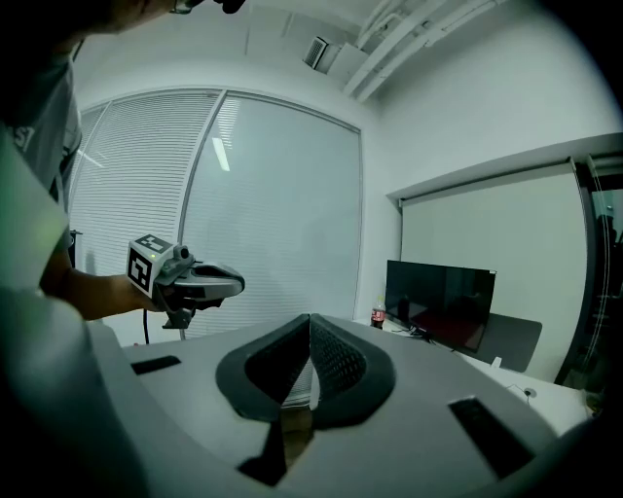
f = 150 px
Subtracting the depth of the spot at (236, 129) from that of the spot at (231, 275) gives -53.2 centimeters.
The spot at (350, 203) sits 105.7 centimeters from the camera.
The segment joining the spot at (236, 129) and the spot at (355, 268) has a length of 128.8 centimeters.
